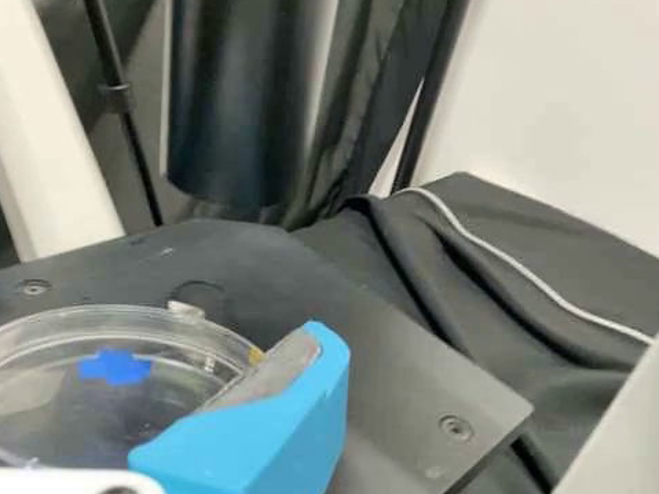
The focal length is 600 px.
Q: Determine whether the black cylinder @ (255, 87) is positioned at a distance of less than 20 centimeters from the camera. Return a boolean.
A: True
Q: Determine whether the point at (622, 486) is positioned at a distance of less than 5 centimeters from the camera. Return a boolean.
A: False
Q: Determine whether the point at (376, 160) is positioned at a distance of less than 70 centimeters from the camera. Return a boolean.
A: False
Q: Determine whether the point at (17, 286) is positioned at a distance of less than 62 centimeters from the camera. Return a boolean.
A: True
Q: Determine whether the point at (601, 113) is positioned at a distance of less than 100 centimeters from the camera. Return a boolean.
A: True
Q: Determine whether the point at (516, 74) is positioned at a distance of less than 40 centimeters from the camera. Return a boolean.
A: False
